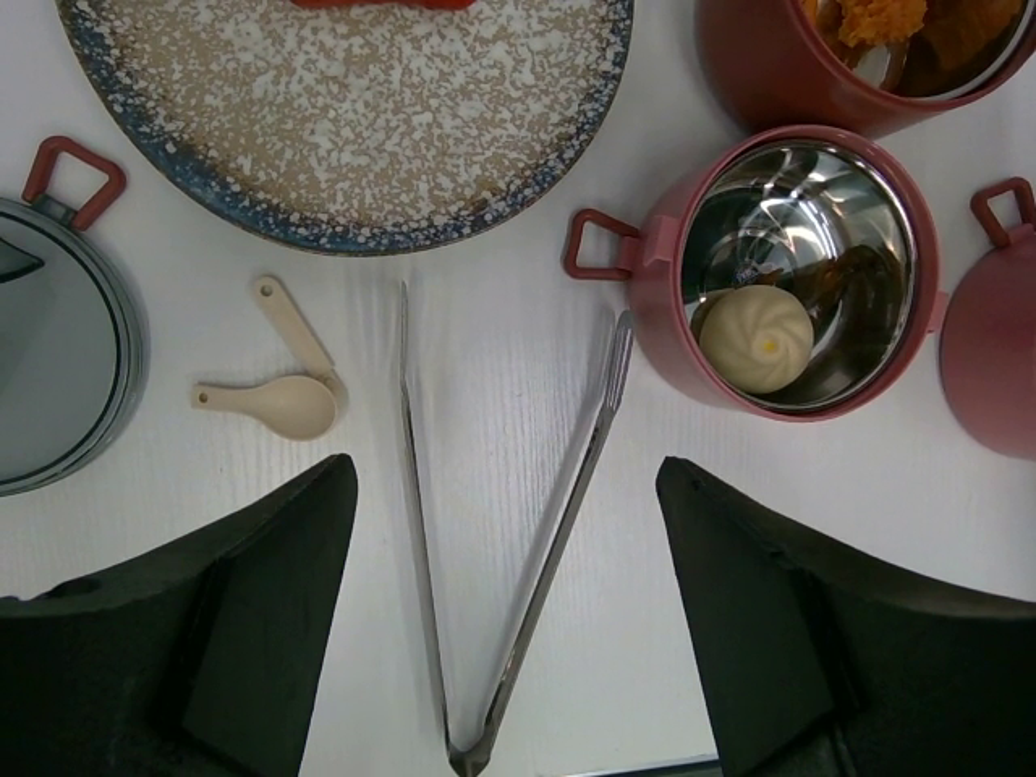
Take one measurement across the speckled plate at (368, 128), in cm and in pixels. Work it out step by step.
Real span ≈ 22.8 cm
Edges: (122, 127), (598, 127)
Span in the image = 598 - 122 = 476 px
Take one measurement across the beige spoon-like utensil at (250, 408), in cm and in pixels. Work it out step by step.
Real span ≈ 7.2 cm
Edges: (198, 408), (337, 408)
Span in the image = 337 - 198 = 139 px
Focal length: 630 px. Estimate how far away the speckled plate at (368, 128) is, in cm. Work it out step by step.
Depth = focal length · real span / span in the image = 630 · 22.8 / 476 = 30.2 cm
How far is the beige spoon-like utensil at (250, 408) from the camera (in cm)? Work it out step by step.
Depth = focal length · real span / span in the image = 630 · 7.2 / 139 = 32.6 cm
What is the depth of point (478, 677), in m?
0.36
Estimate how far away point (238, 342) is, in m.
0.33
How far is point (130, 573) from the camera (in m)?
0.08
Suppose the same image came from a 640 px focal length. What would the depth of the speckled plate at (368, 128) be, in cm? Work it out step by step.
Depth = focal length · real span / span in the image = 640 · 22.8 / 476 = 30.7 cm
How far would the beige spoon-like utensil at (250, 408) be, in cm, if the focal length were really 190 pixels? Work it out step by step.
Depth = focal length · real span / span in the image = 190 · 7.2 / 139 = 9.8 cm
